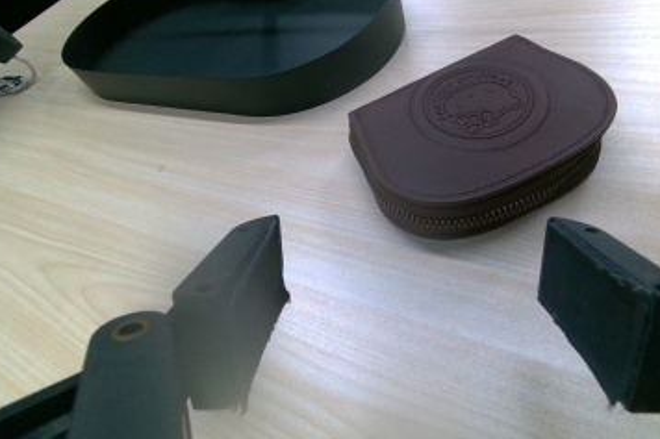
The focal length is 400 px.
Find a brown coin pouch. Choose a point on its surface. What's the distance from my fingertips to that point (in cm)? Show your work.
Where the fingertips would meet: at (407, 247), depth ≈ 11.2 cm
Brown coin pouch: at (475, 143), depth ≈ 16.2 cm
Ahead = object depth - fingertip depth = 16.2 - 11.2 = 5.0 cm
Right of the fingertips ≈ 3.2 cm
Down from the fingertips ≈ -3.8 cm
Total distance = sqrt(ahead^2 + right^2 + down^2) = sqrt(5.0^2 + 3.2^2 + (-3.8)^2) = 7.0 cm
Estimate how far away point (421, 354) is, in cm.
14.5
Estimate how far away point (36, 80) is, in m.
0.38
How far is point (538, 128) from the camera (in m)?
0.16
